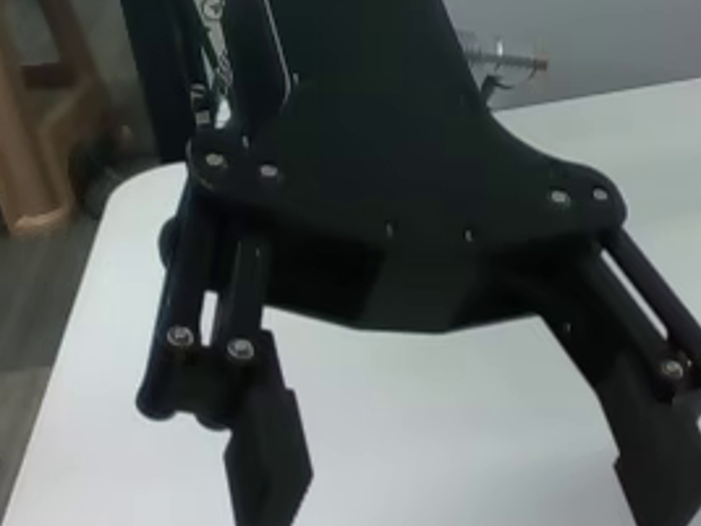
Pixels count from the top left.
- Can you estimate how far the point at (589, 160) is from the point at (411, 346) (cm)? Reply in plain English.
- Going straight from the point at (411, 346) to the point at (589, 160) covers 14.7 centimetres.
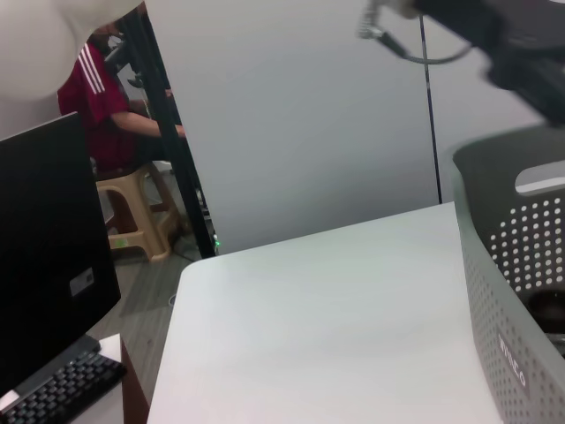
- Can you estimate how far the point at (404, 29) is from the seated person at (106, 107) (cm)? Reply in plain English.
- Going straight from the seated person at (106, 107) to the point at (404, 29) covers 163.5 centimetres.
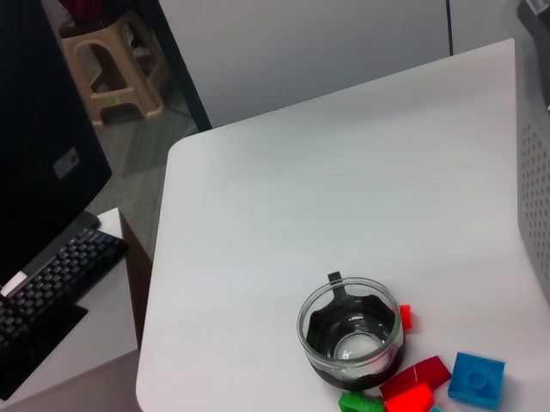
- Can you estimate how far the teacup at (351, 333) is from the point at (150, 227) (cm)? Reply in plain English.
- Going straight from the point at (150, 227) to the teacup at (351, 333) covers 149.4 centimetres.
